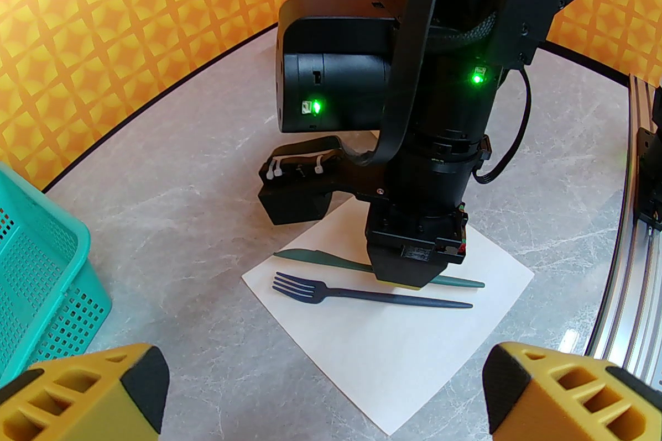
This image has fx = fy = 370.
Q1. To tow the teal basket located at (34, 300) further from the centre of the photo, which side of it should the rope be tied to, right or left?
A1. Left.

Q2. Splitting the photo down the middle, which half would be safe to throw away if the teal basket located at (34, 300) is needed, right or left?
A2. Right.

